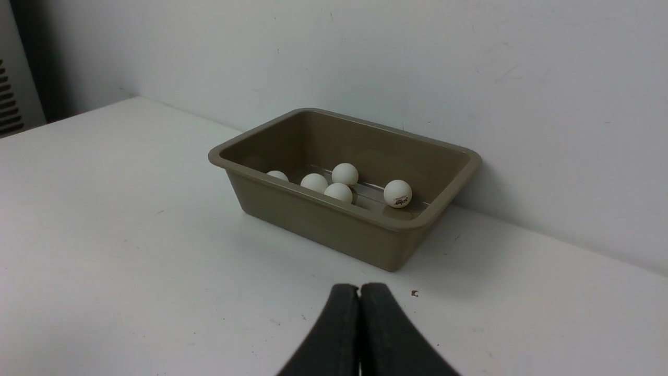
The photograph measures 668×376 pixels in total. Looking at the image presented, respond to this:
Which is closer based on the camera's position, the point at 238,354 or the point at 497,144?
the point at 238,354

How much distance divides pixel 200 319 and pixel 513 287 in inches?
13.81

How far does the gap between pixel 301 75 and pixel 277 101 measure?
77 millimetres

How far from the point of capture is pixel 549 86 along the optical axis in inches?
21.96

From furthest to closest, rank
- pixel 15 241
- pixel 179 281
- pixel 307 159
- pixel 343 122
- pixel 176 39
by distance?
pixel 176 39, pixel 307 159, pixel 343 122, pixel 15 241, pixel 179 281

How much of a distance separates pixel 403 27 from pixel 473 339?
398 millimetres

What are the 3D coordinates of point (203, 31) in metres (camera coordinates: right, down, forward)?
(-0.245, -0.290, 0.832)

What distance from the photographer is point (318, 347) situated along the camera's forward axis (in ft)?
0.279

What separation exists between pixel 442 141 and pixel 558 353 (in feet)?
1.028

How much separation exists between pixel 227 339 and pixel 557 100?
1.495 ft

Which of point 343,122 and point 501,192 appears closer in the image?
point 501,192

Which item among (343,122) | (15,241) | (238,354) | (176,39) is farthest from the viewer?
(176,39)

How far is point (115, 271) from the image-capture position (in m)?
0.552

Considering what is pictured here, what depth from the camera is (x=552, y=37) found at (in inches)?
20.92

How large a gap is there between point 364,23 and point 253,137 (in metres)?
0.222

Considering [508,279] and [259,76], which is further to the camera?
[259,76]

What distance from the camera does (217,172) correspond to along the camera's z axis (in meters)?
0.763

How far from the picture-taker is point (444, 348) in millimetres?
471

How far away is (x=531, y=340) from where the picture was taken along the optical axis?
48.2 centimetres

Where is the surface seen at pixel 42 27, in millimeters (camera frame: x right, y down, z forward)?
(-709, -397, 1116)

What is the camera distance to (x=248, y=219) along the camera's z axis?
65.2 centimetres

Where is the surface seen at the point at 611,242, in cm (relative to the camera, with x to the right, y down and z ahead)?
(34.0, 5.9, 60.6)

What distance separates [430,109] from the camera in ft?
2.162
